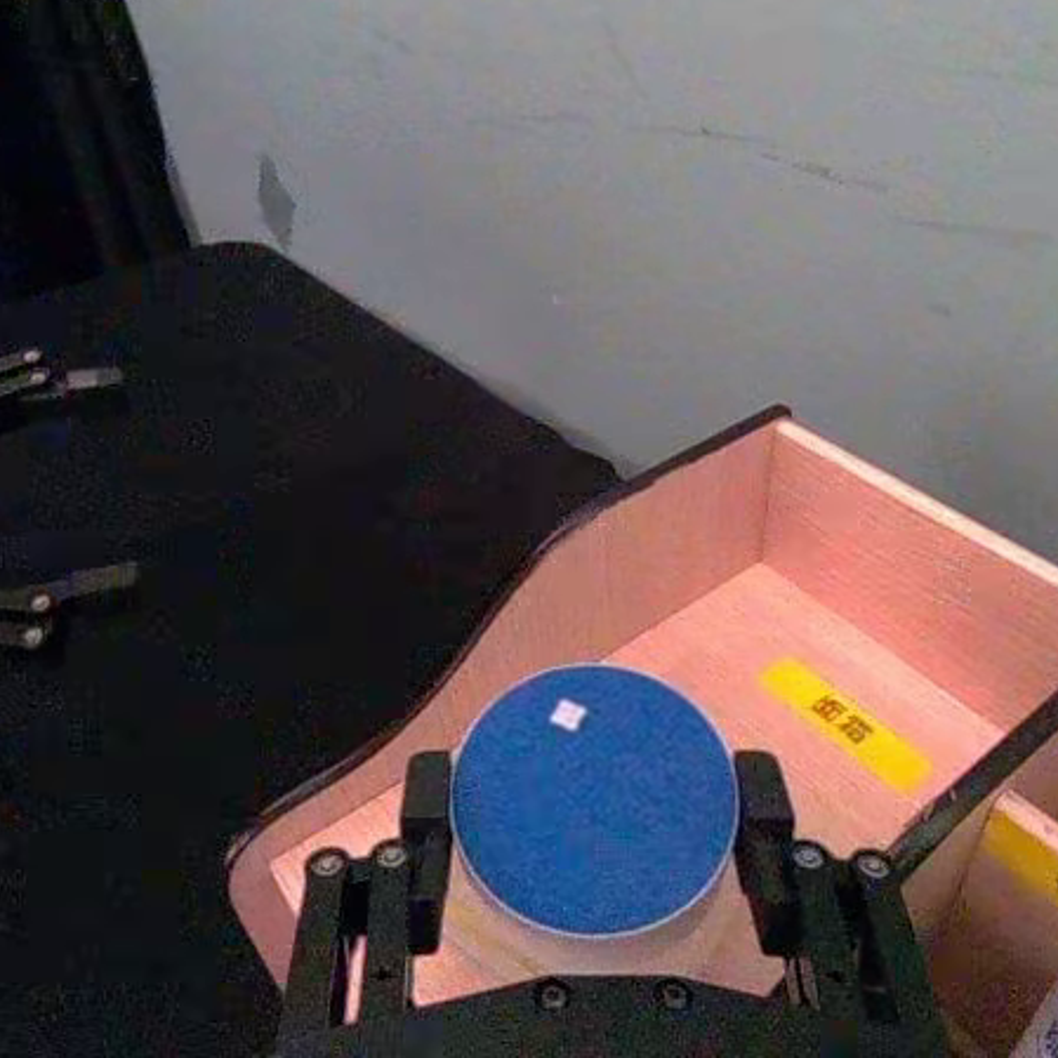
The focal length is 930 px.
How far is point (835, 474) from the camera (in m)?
0.256
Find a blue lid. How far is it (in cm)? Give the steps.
Position in the image: (597, 802)
Edges: (451, 801), (736, 801)
Span in the image = 736 − 451 = 285 px
Actual span ≈ 4.6 cm
Depth = focal length × actual span / span in the image = 930 × 4.6 / 285 = 15.0 cm
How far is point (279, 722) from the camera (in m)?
0.368
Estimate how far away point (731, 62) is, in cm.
32.1
